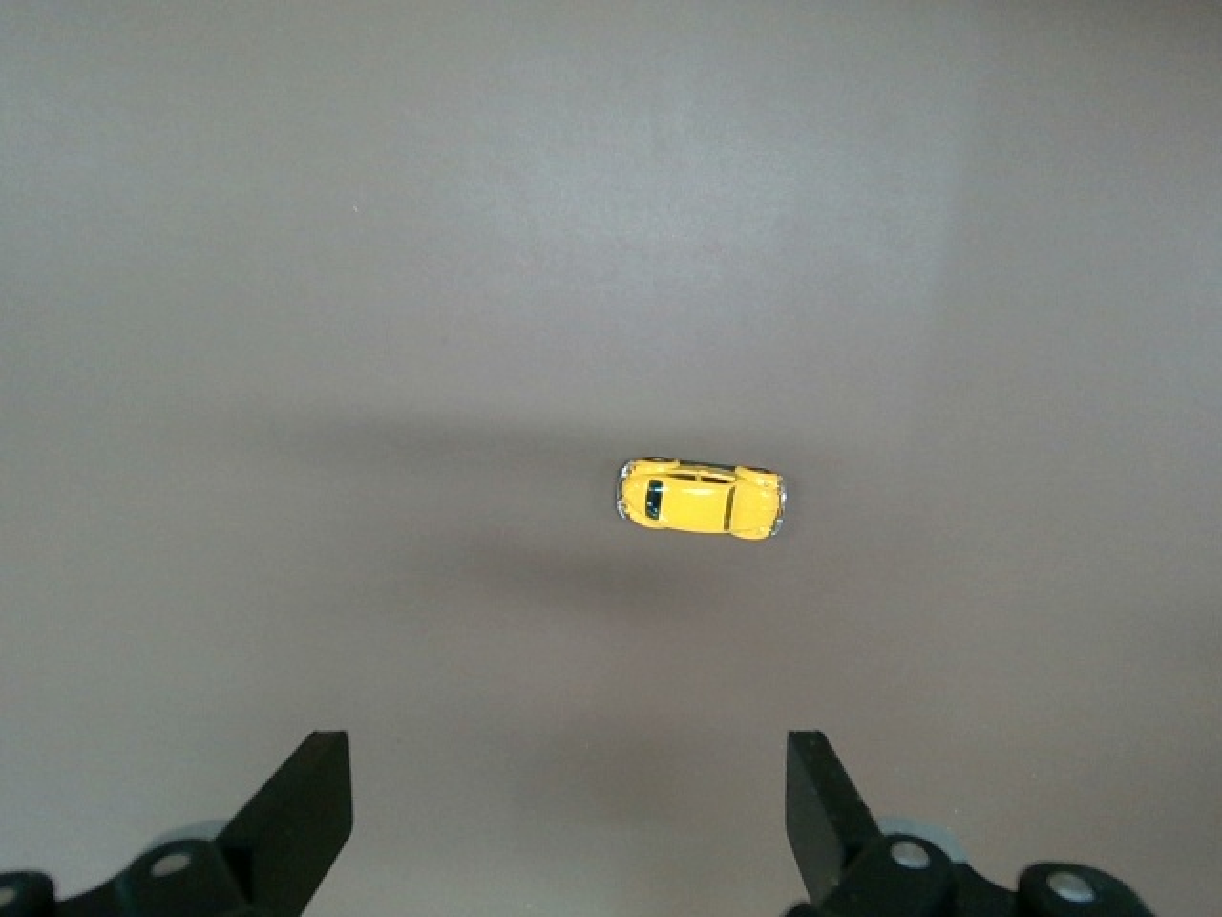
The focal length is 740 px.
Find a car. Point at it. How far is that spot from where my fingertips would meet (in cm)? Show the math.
Where the fingertips would meet: pixel (570, 746), depth ~ 16.4 cm
Car: pixel (701, 497), depth ~ 48.0 cm
Forward = object depth - fingertip depth = 48.0 - 16.4 = 31.6 cm
Right of the fingertips ~ 6.5 cm
Down from the fingertips ~ -4.2 cm
Straight-line distance = sqrt(forward**2 + right**2 + down**2) = sqrt(31.6**2 + 6.5**2 + (-4.2)**2) = 32.5 cm
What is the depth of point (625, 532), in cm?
52.0
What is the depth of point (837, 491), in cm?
51.5
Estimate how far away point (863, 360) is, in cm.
49.5
